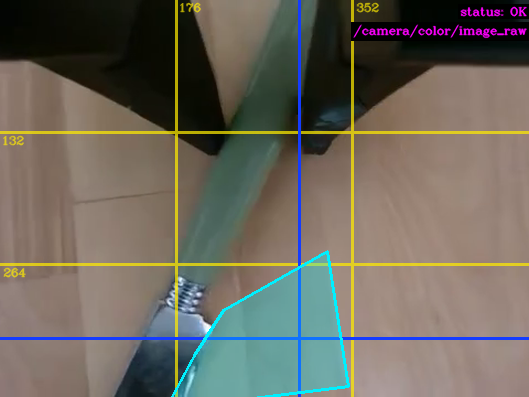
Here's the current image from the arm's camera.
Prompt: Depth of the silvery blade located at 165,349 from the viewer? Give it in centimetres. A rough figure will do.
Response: 10 centimetres

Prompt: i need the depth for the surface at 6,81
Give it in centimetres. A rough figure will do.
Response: 11 centimetres

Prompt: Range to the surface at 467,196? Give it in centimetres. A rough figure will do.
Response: 10 centimetres

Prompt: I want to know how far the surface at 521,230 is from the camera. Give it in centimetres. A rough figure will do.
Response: 10 centimetres

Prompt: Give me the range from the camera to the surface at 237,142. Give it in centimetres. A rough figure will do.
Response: 10 centimetres

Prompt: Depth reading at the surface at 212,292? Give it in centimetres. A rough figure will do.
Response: 10 centimetres

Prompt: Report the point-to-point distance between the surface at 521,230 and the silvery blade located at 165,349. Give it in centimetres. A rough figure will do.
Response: 11 centimetres

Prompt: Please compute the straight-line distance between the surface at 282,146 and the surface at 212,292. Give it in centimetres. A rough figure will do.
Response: 5 centimetres

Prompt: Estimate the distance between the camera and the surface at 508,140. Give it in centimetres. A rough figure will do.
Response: 10 centimetres

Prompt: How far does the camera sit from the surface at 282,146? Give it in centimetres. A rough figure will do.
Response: 10 centimetres

